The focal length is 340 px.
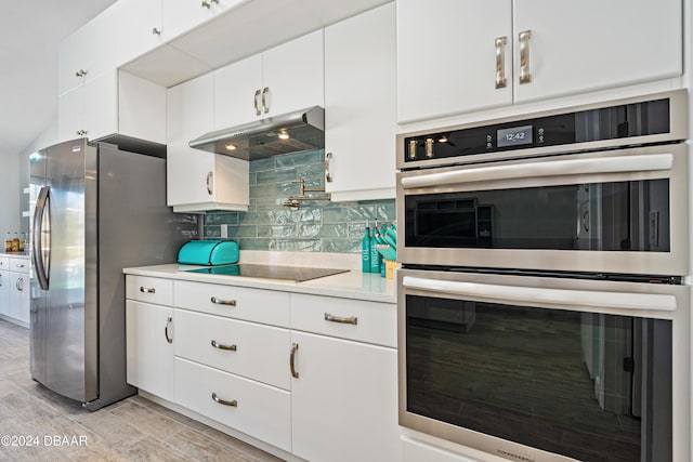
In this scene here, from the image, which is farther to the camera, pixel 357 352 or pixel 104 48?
pixel 104 48

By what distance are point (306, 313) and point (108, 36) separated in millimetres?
2347

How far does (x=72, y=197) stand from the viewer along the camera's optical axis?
211 cm

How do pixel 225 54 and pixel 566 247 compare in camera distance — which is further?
pixel 225 54

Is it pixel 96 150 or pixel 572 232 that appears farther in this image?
pixel 96 150

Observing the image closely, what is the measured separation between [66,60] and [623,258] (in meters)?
3.60

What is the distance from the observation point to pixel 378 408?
1.30 m

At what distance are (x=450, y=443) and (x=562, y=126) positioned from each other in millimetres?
1073

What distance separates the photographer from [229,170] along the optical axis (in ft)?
7.66

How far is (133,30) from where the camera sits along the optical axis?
2125mm

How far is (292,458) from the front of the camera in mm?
1600

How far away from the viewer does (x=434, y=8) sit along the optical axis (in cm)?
116

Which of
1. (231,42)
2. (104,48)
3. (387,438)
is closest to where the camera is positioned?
(387,438)

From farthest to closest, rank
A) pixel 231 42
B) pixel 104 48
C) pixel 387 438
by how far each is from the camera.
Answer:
pixel 104 48, pixel 231 42, pixel 387 438

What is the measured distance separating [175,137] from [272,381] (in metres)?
1.84

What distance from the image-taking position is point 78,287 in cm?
208

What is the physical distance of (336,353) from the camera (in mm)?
1398

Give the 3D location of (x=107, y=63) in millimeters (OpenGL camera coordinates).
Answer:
(-1615, 1135, -2270)

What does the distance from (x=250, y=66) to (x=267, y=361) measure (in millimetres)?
1693

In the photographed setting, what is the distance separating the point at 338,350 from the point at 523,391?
683mm

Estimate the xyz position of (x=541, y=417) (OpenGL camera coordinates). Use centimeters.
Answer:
(58, -55, -100)

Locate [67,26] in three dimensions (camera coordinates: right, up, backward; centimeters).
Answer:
(-237, 174, -286)

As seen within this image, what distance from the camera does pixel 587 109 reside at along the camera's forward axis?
3.08ft
